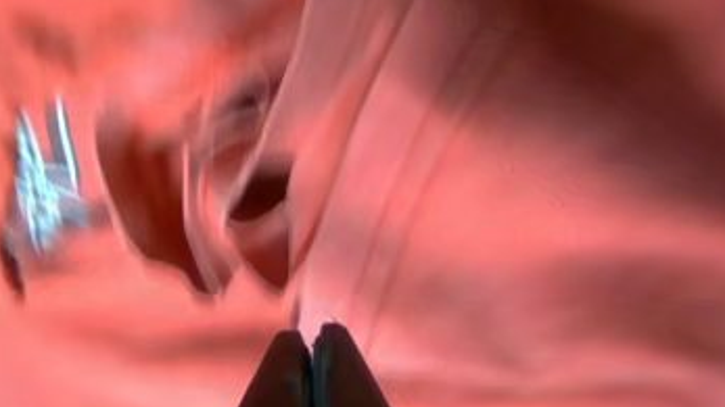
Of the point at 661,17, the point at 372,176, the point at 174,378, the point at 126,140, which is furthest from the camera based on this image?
the point at 174,378

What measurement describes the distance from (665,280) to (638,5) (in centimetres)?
7.2

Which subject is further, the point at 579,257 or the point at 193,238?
the point at 193,238

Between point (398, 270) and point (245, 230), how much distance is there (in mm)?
52

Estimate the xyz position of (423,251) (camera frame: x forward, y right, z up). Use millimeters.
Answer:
(205, 17, -14)

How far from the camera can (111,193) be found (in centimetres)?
23.6

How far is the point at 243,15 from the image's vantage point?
7.47 inches

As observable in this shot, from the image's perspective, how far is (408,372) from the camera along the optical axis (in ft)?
0.748

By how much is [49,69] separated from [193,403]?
0.134 meters

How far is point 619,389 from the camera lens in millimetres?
203

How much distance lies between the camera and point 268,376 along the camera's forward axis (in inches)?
3.10

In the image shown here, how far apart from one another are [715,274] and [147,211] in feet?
0.564

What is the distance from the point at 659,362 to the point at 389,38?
114mm

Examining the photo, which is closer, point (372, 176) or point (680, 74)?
point (680, 74)

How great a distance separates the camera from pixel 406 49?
0.178 meters

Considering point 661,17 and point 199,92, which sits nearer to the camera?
point 661,17

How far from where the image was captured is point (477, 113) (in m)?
0.179

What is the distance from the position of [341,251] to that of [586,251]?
0.234 feet

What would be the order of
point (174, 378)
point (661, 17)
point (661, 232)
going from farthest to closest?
point (174, 378) > point (661, 232) > point (661, 17)

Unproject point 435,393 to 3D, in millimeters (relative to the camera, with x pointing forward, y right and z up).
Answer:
(227, 23, -60)

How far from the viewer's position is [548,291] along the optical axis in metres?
0.196

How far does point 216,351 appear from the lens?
0.246m

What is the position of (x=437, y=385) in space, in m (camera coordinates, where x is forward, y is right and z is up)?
(0.226, 0.023, -0.057)
